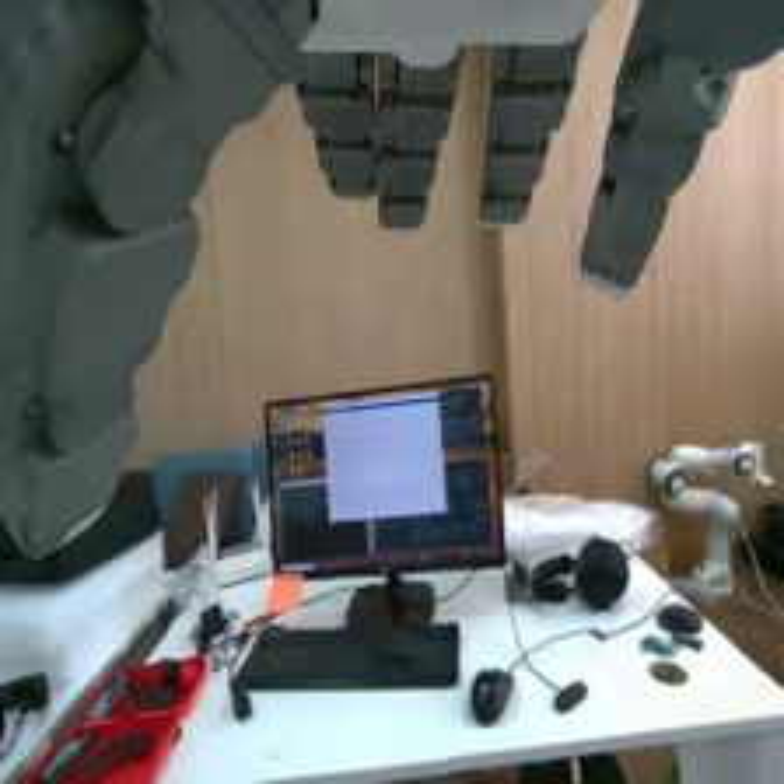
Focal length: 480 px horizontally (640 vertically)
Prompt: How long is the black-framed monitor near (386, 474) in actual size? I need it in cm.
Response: About 52.5 cm, I think.

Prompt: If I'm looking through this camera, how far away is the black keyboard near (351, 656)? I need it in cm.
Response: Its depth is about 94.9 cm.

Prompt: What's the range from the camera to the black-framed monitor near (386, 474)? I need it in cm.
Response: Somewhere near 109.0 cm.

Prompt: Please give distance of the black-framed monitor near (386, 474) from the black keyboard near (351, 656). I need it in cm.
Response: Around 29.9 cm.

